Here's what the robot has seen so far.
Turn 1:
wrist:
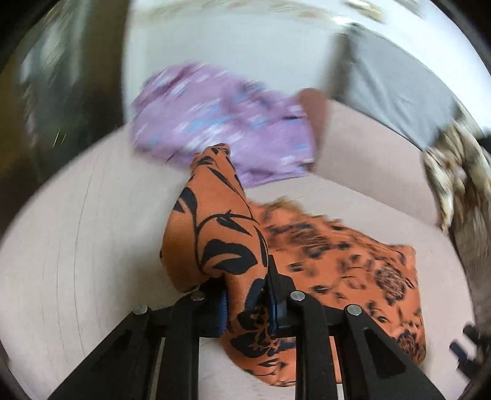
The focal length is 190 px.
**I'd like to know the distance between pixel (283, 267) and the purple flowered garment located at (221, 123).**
Around 29.2 cm

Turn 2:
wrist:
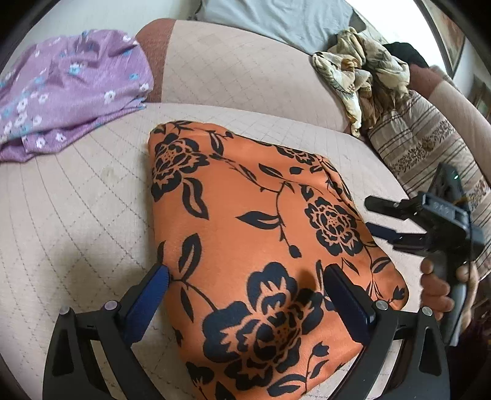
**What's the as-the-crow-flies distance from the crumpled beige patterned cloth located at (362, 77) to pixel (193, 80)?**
Around 55.7 cm

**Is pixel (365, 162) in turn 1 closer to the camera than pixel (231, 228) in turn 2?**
No

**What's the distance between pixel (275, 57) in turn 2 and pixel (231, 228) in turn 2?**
Around 48.4 cm

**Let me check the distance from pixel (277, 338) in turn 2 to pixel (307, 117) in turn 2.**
Around 56.6 cm

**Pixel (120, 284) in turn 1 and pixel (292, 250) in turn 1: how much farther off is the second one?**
Around 5.9 cm

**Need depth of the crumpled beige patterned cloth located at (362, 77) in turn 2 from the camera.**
Around 42.8 cm

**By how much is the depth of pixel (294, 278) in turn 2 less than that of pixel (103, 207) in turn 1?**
13.6 cm

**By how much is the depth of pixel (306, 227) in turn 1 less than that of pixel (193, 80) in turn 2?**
5.7 cm

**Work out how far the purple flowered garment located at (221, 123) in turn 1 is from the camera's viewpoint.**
Around 34.7 cm

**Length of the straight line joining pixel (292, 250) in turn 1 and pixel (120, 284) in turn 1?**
Around 21.9 cm

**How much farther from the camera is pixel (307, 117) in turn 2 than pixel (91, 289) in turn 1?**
34.1 cm

